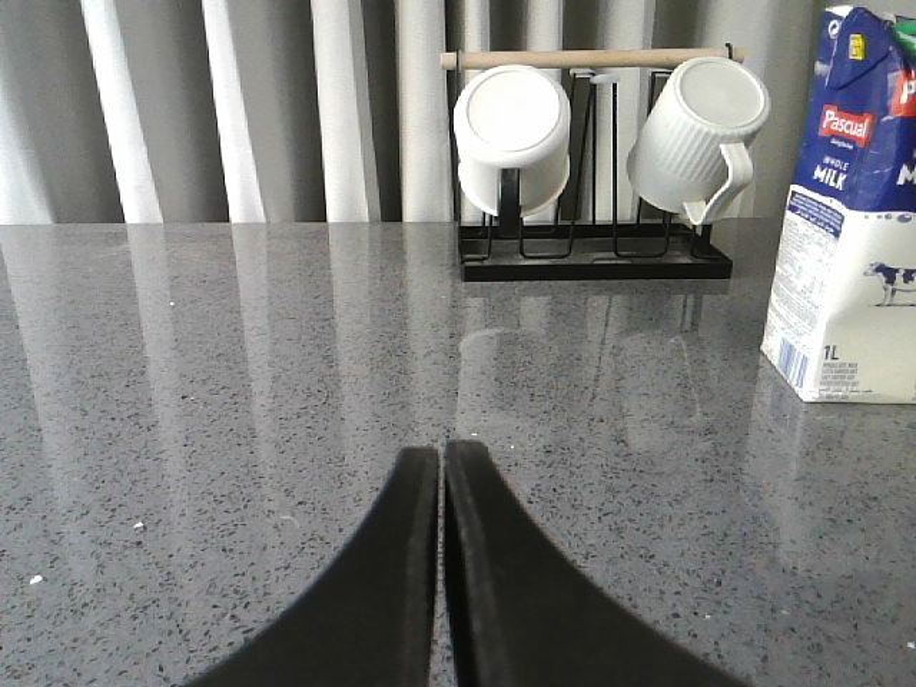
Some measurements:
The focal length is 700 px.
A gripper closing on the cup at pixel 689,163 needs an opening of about 3.3 inches.
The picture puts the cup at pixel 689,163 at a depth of 20.7 inches.
